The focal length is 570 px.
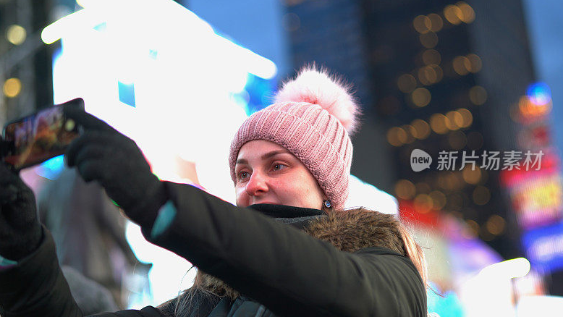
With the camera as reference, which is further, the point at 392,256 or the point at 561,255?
the point at 561,255

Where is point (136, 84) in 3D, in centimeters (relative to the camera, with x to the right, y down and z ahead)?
(-206, -105, 803)

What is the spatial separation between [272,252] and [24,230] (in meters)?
0.70

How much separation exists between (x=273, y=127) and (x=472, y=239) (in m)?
30.4

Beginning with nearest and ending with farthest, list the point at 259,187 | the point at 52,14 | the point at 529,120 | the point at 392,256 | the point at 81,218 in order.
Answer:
the point at 392,256 → the point at 259,187 → the point at 81,218 → the point at 52,14 → the point at 529,120

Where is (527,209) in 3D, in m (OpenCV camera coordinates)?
(32.05, 6.66, 73.73)

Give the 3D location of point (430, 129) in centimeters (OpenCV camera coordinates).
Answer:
(2060, -394, 7795)

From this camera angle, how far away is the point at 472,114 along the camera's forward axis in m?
77.3

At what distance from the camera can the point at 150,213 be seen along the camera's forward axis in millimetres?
989

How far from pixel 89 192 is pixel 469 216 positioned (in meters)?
75.2

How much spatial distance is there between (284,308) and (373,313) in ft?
0.58

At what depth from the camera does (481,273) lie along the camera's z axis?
44.3 feet

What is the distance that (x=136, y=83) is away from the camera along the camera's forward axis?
26.3 ft

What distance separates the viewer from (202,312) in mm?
1873

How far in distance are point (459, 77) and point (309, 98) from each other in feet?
262

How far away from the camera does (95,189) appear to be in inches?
165

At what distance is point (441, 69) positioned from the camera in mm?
79157

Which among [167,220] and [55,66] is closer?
[167,220]

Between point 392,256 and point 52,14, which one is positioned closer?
point 392,256

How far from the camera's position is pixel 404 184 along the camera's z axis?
7580 cm

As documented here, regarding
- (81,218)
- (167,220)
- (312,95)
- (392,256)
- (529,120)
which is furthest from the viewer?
(529,120)

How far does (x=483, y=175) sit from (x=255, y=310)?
252 feet

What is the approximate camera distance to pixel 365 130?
69.8 ft
